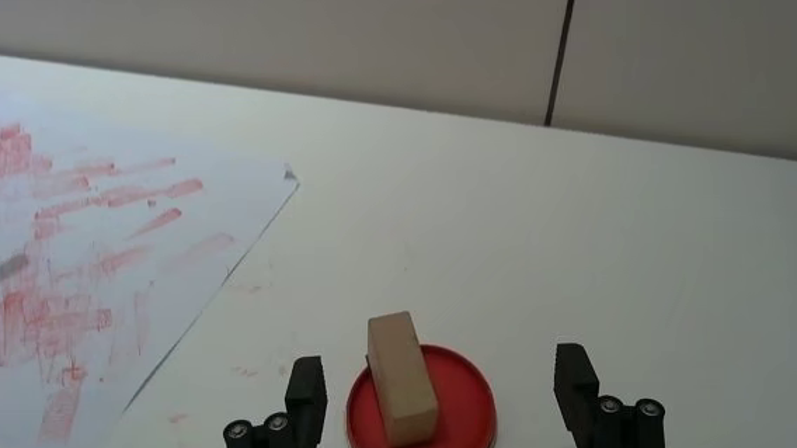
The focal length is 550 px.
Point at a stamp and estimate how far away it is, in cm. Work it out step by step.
Pixel: (400, 381)
Opposite edges: (384, 314), (418, 442)
Size in the image = sqrt((418 - 384)**2 + (442 - 314)**2) = 132 px
Actual size ~ 5.2 cm
Distance from the camera = focal length * actual size / size in the image = 550 * 5.2 / 132 = 21.7 cm
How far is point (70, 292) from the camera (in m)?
0.288
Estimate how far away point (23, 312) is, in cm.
27.8
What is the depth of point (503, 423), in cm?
23.8
